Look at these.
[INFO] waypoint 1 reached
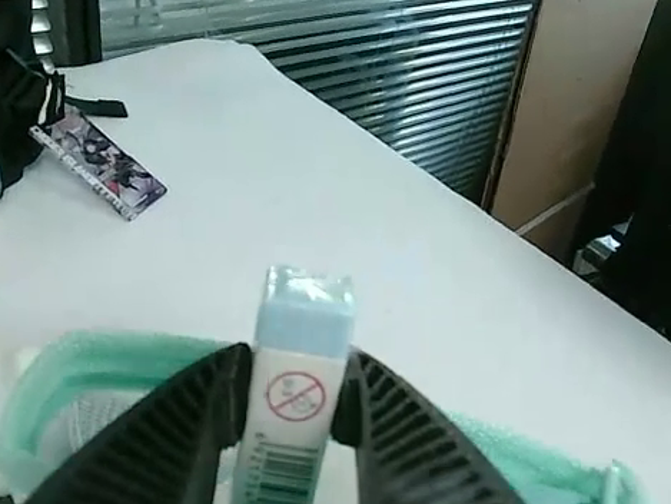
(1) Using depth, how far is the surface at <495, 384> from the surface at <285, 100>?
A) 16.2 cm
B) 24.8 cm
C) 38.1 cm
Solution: C
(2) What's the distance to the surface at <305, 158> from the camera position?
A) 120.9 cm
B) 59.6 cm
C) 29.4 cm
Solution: B
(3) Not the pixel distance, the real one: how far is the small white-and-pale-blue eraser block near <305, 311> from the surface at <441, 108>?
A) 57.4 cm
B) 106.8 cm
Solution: B
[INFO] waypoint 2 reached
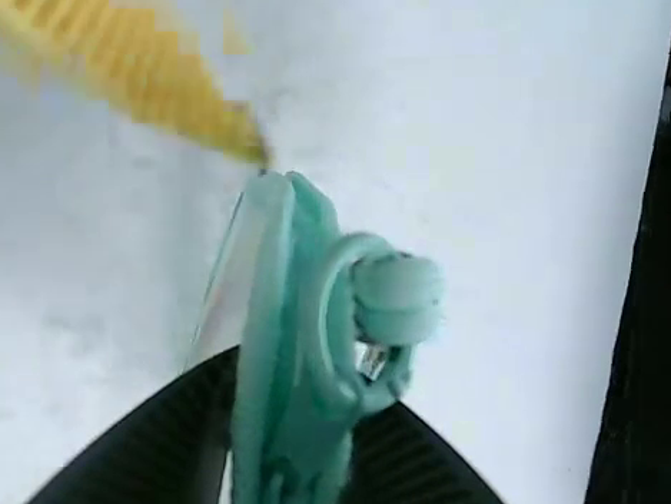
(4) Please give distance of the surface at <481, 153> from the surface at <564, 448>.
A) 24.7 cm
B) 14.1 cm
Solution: A
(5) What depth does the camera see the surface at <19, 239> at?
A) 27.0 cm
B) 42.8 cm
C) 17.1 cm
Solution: A
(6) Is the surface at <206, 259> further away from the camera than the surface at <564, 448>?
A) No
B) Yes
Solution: A
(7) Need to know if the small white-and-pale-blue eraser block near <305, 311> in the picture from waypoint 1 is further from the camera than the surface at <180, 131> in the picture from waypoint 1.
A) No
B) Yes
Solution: A
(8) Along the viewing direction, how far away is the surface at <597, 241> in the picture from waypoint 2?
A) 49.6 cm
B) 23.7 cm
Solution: A
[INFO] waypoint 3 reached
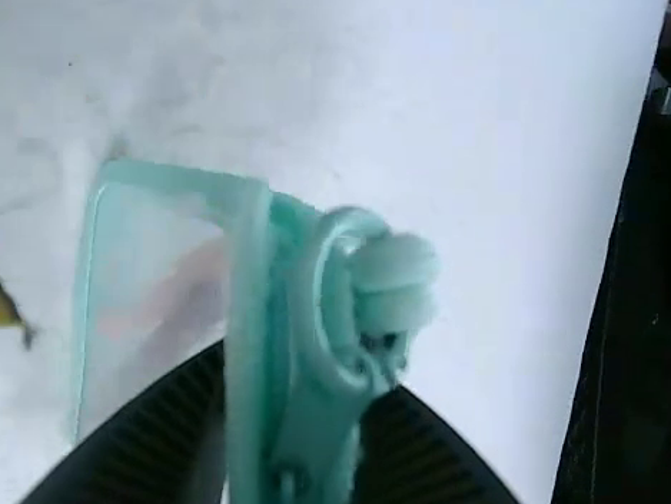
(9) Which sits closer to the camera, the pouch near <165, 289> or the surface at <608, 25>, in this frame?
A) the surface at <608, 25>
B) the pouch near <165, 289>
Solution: B
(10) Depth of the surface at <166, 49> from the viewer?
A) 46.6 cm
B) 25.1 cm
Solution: B
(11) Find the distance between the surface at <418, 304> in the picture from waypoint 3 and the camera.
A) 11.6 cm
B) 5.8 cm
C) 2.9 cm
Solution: A
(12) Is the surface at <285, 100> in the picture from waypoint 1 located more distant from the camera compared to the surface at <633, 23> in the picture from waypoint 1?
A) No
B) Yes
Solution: A
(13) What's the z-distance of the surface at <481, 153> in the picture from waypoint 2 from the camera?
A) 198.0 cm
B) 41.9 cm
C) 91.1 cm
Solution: B
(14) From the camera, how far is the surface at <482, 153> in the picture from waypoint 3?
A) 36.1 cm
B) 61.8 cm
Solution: A
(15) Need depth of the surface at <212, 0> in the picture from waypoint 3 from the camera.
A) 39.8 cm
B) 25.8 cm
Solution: B
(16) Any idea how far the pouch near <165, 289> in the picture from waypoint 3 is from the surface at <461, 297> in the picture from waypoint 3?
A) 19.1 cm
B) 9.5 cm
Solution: A
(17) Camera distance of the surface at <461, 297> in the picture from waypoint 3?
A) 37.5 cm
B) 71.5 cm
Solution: A
